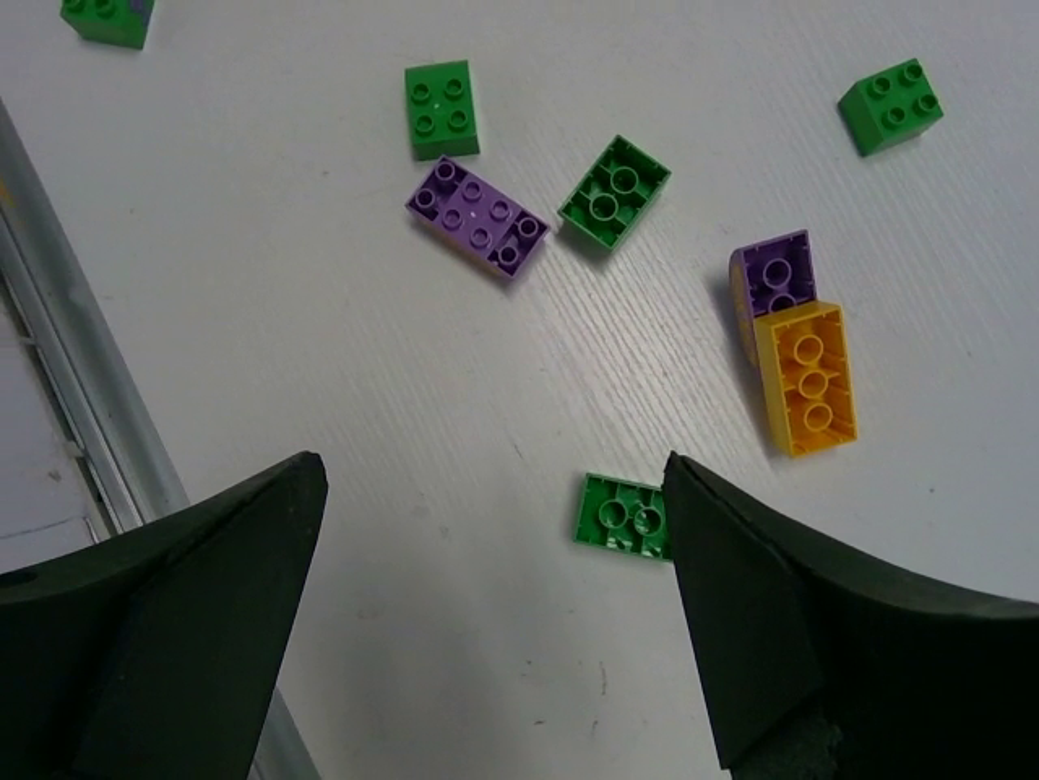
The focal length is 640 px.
1. If image x increased to the left instead, would the x of the orange-yellow lego near (802, 350) minus the x of the purple lego near (484, 223) be positive or negative?
a. negative b. positive
a
2. If the items were listed from top to bottom as they appear in the image, would the green brick near (439, 90) come before the orange-yellow lego near (802, 350)?
a. yes b. no
a
3. Name the side of the orange-yellow lego near (802, 350) where the green brick near (439, 90) is, right or left.
a. left b. right
a
4. If I'm looking into the lens and want the green brick near (439, 90) moved next to the green lego near (888, 106), do I move it to my left or right?
a. right b. left
b
5. Nudge the green lego near (888, 106) a little leftward in the picture: are the purple lego near (484, 223) and the green lego near (888, 106) then closer together or further apart?
a. further apart b. closer together
b
